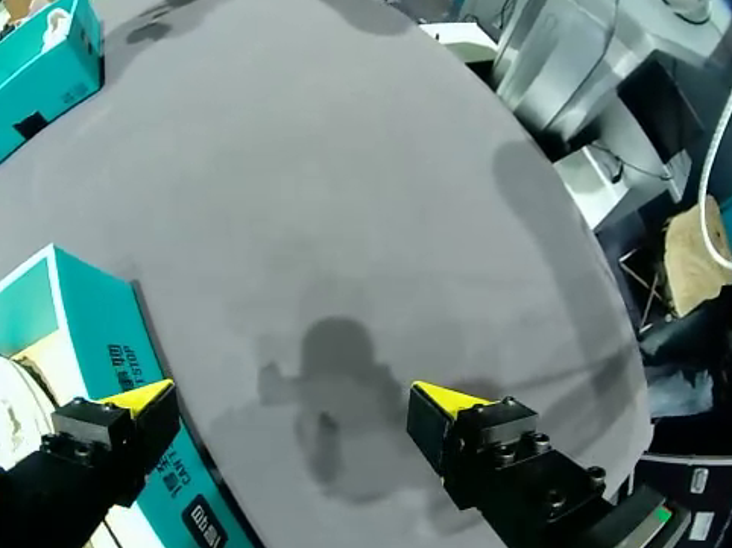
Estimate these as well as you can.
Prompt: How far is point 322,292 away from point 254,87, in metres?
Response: 0.316 metres

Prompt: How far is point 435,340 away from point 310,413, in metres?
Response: 0.150 metres

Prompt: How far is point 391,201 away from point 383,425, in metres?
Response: 0.249 metres

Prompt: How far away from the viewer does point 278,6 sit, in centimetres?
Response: 46.2 centimetres

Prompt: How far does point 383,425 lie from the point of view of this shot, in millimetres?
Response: 304 millimetres

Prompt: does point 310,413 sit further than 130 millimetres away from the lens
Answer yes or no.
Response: Yes

